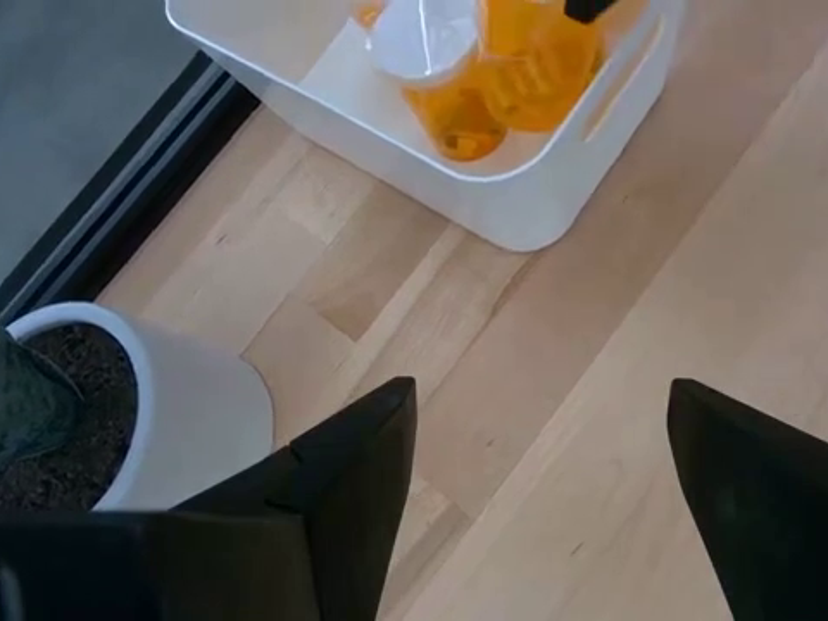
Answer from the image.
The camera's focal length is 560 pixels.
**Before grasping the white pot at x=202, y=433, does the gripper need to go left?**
yes

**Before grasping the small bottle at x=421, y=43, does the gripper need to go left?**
yes

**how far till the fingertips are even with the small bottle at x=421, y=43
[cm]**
14.6

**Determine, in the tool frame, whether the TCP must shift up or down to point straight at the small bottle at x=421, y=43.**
up

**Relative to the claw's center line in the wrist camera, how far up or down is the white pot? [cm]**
down: 6.1

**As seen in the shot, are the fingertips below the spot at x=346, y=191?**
yes

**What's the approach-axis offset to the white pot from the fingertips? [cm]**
8.9

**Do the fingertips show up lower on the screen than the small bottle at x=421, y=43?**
yes

